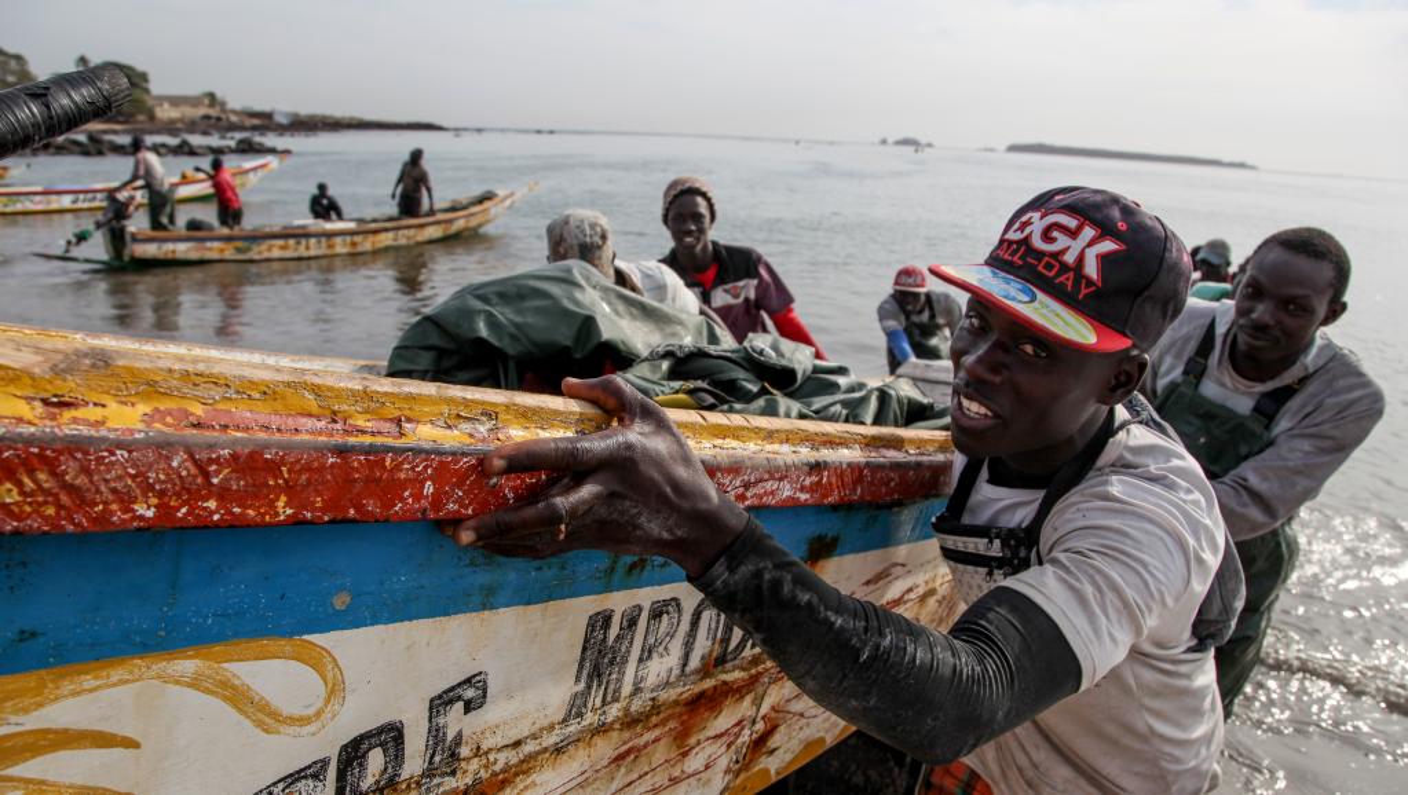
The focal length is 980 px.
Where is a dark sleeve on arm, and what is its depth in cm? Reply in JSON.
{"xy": [895, 654], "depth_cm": 90.7}
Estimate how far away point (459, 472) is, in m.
0.941
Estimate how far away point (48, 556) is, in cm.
83.0
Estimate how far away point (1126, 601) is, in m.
0.984
